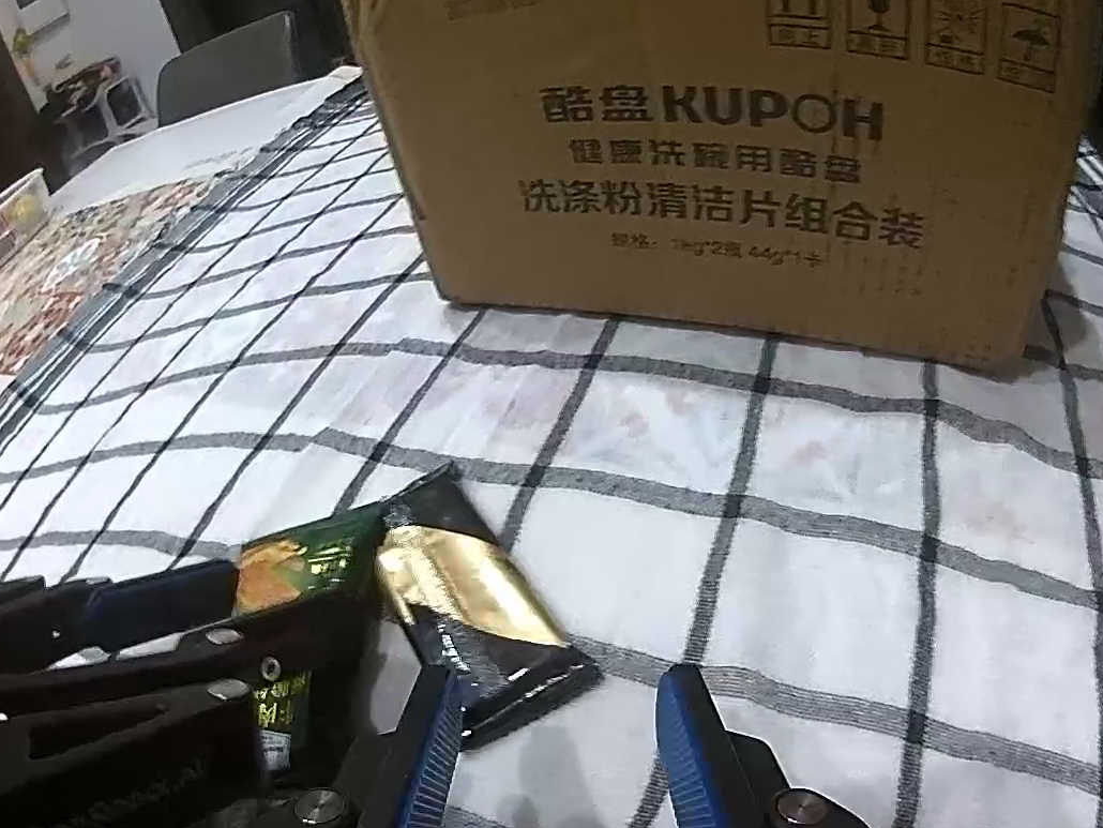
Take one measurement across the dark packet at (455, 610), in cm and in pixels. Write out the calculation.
Physical size ≈ 3.5 cm
Opposite edges: (409, 637), (522, 574)
Size in pixels = √((522 − 409)² + (637 − 574)²) = 129 px
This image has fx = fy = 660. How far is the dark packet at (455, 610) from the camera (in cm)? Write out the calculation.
Distance from the camera = focal length × physical size / size in pixels = 660 × 3.5 / 129 = 17.9 cm
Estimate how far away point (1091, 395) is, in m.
0.185
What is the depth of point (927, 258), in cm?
17.4
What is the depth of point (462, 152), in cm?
20.4
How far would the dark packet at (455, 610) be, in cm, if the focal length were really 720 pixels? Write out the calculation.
Distance from the camera = focal length × physical size / size in pixels = 720 × 3.5 / 129 = 19.5 cm
